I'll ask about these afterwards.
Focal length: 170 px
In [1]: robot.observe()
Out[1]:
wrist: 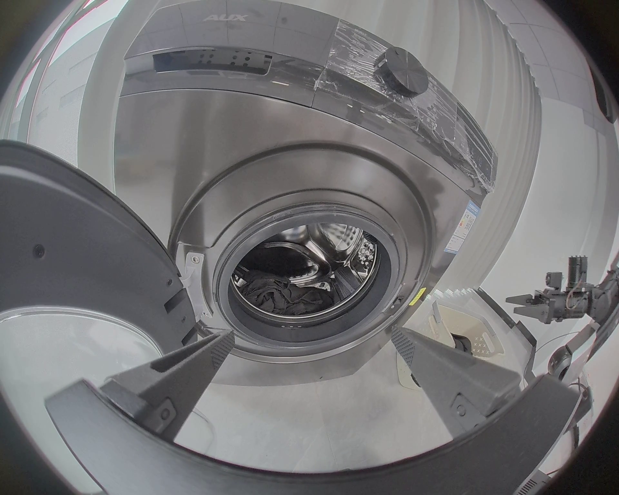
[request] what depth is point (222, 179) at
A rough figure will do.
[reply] I'd estimate 15cm.
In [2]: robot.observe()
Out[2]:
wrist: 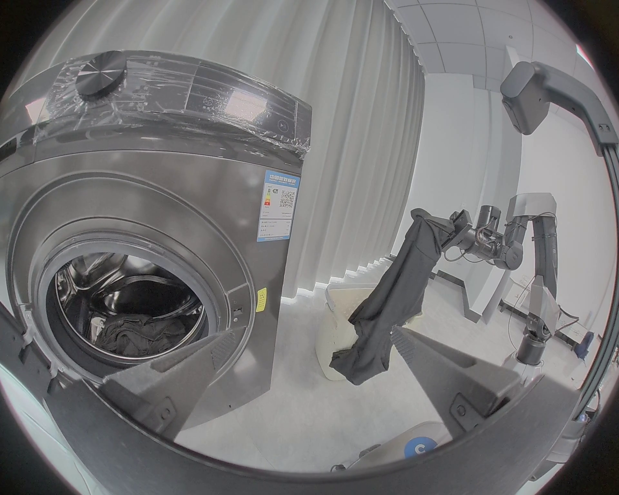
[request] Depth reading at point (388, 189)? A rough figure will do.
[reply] Point (388, 189) sits about 148cm away.
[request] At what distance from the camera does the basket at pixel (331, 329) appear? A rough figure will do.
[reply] Depth: 57cm.
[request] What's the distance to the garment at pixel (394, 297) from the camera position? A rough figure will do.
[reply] Somewhere near 37cm.
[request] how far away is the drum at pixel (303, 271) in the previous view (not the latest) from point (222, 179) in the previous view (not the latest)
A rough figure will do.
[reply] Just about 51cm.
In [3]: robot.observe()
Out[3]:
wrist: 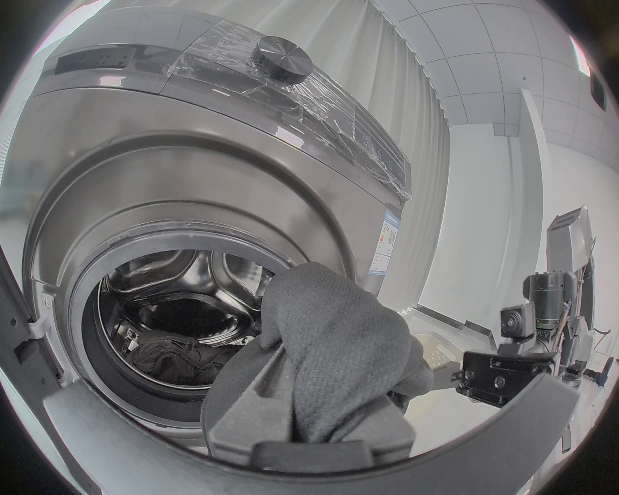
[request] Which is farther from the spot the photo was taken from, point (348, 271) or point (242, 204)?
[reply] That would be point (348, 271).
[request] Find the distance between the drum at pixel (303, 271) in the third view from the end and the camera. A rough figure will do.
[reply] Looks like 63cm.
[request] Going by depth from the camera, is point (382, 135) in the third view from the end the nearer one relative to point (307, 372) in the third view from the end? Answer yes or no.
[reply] Yes.
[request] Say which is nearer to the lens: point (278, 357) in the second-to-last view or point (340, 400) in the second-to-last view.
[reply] It looks like point (340, 400) in the second-to-last view is nearer.
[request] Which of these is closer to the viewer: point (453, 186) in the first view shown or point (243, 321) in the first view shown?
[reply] Looks like point (453, 186) in the first view shown.
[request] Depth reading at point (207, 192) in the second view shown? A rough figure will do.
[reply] Roughly 18cm from the viewpoint.
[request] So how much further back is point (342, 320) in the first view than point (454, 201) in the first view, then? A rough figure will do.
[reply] By about 16cm.
